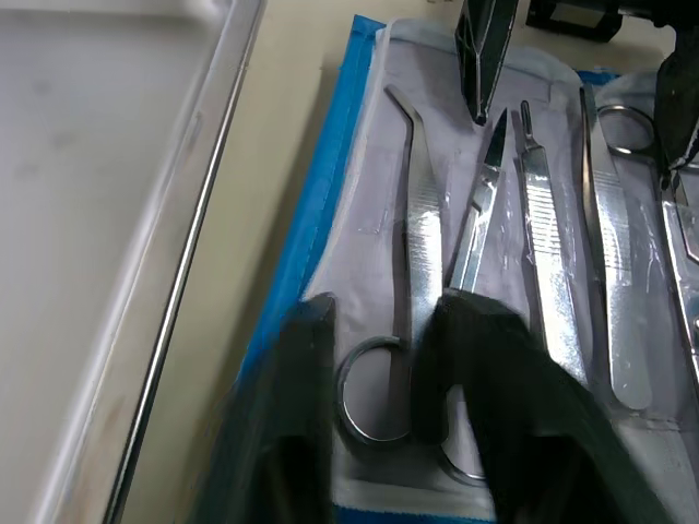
**Question:** What distance separates the point at (332, 197) from the camera (inches)?
**Answer:** 4.7 inches.

**Question:** Find the depth of the point at (98, 287). (Unit: inches)
**Answer:** 5.0 inches.

**Question:** closer one? the point at (587, 49) / the point at (287, 350)
**Answer:** The point at (287, 350).

